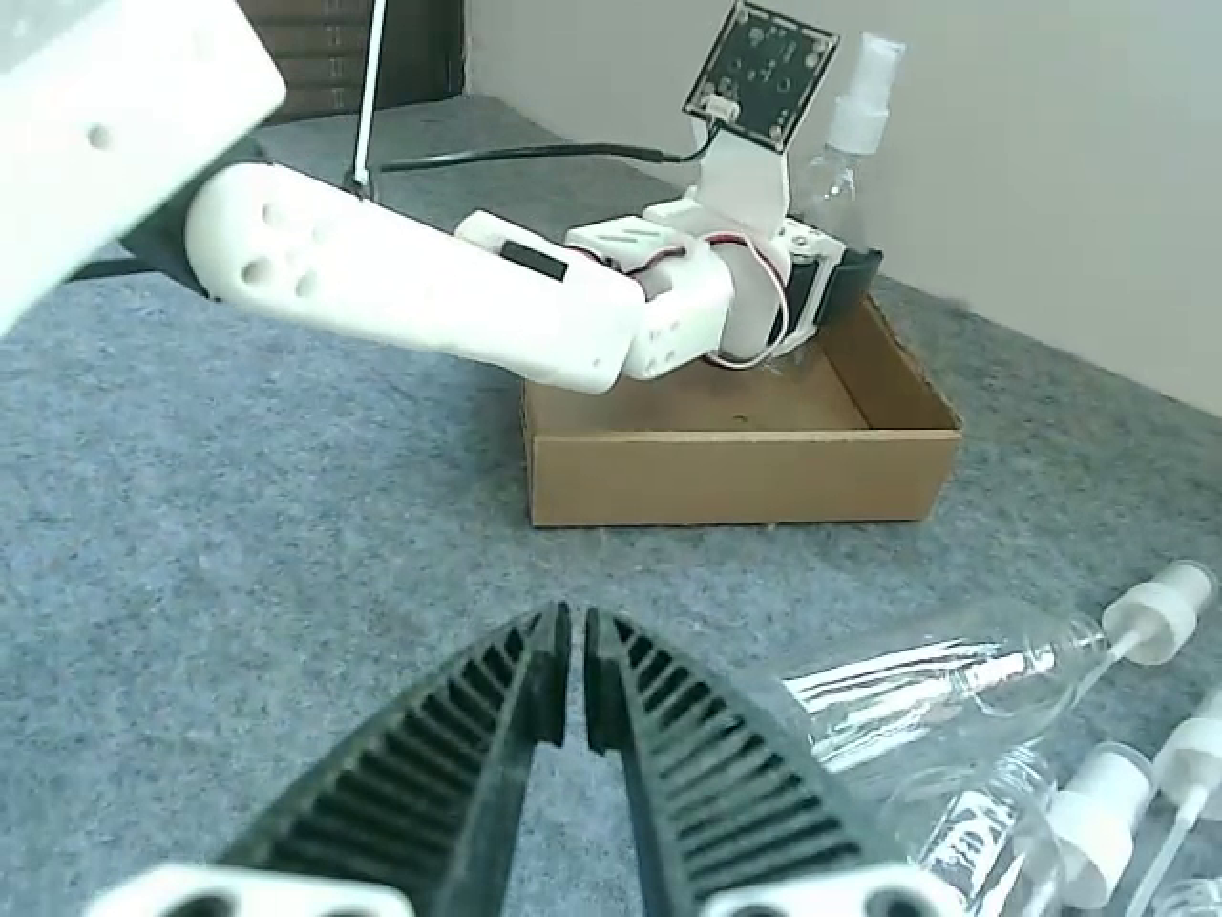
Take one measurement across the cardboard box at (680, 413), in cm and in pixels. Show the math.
Actual span ≈ 15.6 cm
Endpoints: (523, 416), (951, 408)
Span in the image = √((951 − 523)² + (416 − 408)²) = 428 px
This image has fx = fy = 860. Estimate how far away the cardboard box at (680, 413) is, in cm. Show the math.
Depth = focal length × actual span / span in the image = 860 × 15.6 / 428 = 31.3 cm
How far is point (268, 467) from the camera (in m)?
0.321
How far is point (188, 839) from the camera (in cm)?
20.7
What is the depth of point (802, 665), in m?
0.268
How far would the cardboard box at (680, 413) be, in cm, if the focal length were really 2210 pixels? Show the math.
Depth = focal length × actual span / span in the image = 2210 × 15.6 / 428 = 80.6 cm
